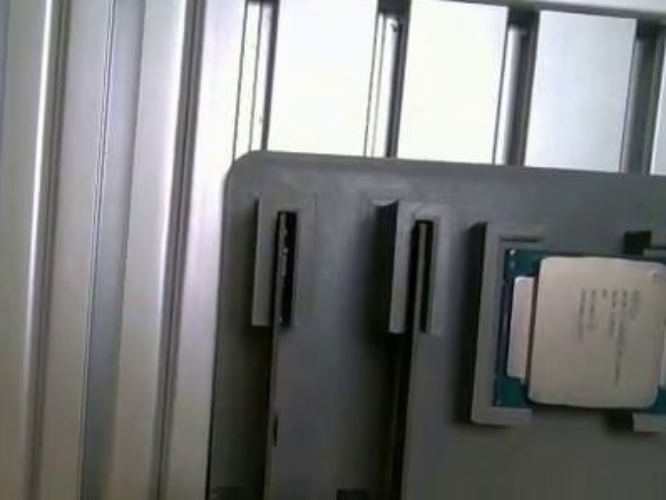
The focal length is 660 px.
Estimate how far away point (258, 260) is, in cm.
17.9
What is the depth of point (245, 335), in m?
0.200
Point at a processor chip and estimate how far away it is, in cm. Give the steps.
Pixel: (599, 313)
Endpoints: (592, 406), (604, 258)
Size in pixels = sqrt((604 - 592)^2 + (406 - 258)^2) = 148 px
Actual size ≈ 4.2 cm
Depth = focal length * actual size / size in pixels = 660 * 4.2 / 148 = 18.7 cm
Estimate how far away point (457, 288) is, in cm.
19.5
